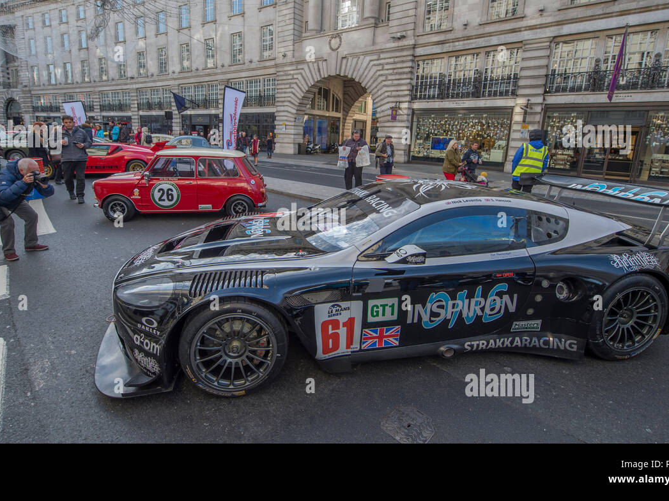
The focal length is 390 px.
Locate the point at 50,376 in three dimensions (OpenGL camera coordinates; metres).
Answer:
(-2.15, -0.95, -2.81)

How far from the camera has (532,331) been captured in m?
3.21

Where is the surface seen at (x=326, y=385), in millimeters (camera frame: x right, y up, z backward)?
(-64, -1016, -2912)

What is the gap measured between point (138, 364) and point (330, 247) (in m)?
1.60

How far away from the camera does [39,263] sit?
518 cm

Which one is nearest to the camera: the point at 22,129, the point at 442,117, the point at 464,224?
the point at 464,224

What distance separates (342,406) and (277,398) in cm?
46

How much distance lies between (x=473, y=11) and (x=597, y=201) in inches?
574

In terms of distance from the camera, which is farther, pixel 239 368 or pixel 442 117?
pixel 442 117

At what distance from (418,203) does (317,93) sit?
33.0 m

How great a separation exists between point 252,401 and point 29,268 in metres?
4.31

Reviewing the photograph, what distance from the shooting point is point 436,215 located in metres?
2.98

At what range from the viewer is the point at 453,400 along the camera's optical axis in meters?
2.82

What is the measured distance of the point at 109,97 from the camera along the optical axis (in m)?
43.9

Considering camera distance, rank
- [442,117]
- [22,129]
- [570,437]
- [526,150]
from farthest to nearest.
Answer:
[442,117]
[22,129]
[526,150]
[570,437]

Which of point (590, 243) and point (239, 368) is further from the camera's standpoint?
point (590, 243)

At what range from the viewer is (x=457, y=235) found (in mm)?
3013

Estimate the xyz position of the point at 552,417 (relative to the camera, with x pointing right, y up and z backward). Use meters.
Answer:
(1.45, -1.12, -2.70)

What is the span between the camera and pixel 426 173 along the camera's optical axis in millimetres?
20173

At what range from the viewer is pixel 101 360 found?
9.13 feet

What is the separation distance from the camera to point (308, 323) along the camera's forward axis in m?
2.70

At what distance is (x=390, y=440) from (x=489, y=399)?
0.92 metres

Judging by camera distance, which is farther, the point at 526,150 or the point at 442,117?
the point at 442,117
